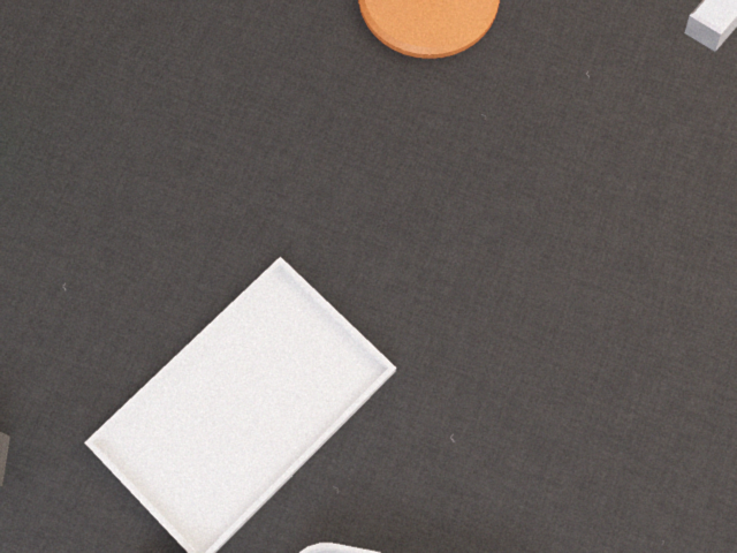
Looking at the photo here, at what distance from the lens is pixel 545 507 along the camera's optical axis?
95.7cm

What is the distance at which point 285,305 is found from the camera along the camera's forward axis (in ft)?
3.30

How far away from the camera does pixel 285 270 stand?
1012 mm

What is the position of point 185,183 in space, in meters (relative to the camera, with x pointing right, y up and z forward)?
(-0.172, 0.087, 1.045)

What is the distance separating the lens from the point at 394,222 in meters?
1.03

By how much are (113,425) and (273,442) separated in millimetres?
141

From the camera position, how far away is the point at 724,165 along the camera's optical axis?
1048 millimetres

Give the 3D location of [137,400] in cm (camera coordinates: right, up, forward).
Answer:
(-20.3, -10.9, 97.3)

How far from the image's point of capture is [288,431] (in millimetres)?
974

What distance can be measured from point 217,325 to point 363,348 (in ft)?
0.44

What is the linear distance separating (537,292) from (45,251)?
45.5 centimetres

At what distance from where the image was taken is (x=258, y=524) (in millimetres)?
954

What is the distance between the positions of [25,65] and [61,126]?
7.6 centimetres

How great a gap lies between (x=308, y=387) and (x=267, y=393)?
0.04m

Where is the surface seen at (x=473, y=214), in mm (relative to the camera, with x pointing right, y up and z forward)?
(98, 58, 1035)

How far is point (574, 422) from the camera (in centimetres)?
97.8

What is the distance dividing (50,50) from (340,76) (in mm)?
286

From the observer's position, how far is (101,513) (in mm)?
958
